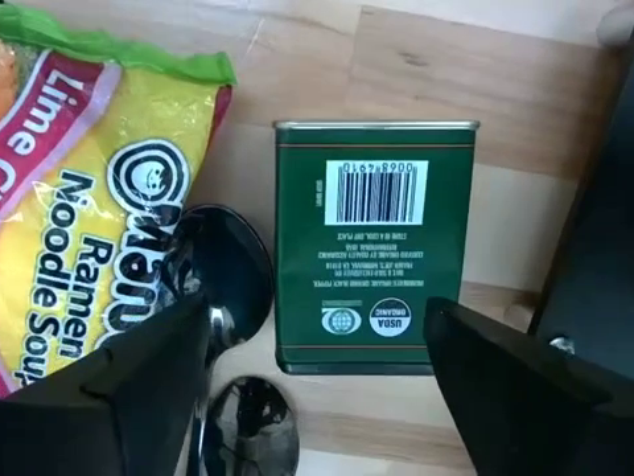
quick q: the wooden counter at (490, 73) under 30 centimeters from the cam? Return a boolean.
True

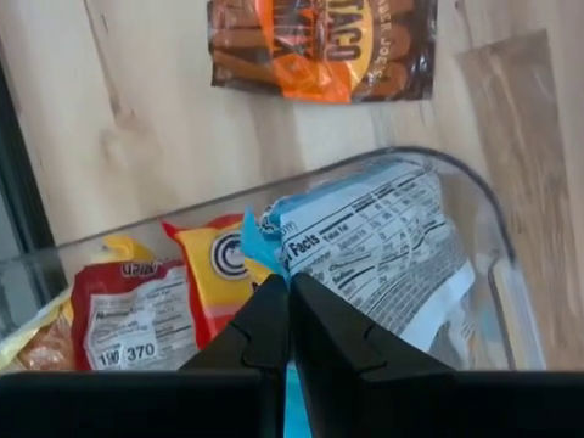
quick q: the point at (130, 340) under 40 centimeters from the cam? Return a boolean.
True

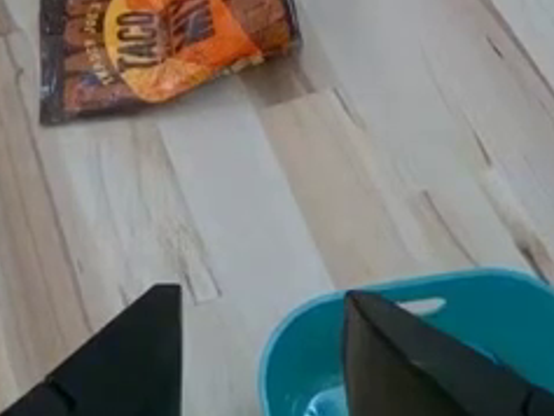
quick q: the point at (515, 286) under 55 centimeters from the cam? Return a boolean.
True

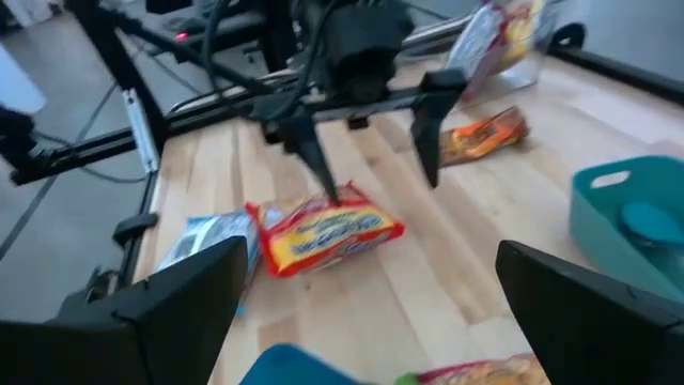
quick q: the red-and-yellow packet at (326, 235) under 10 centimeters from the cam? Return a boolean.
False

